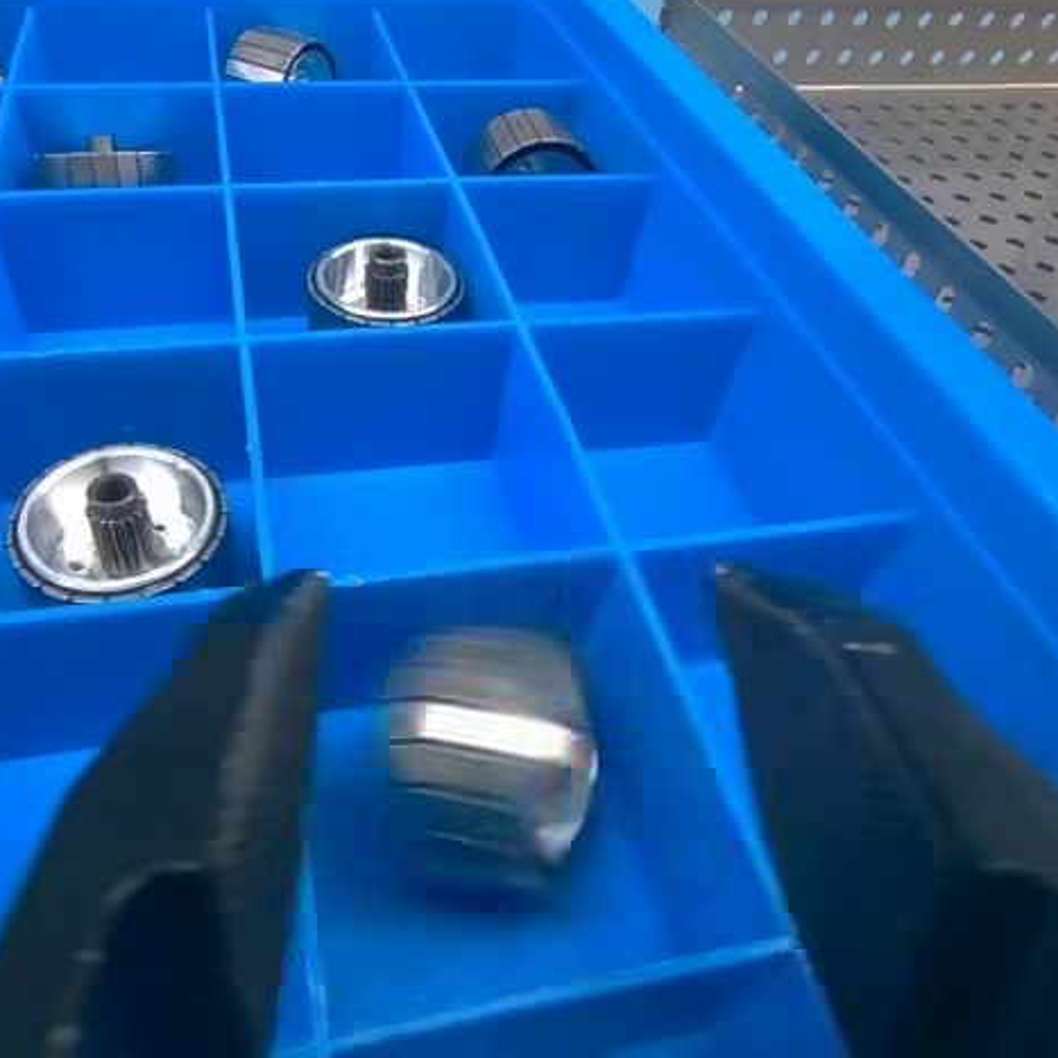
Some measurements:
The blue tray near 653,427 — depth? In centimeters, please.
Answer: 18.8cm
How broad is the roller near 483,757? In centimeters, please.
Answer: 2.8cm
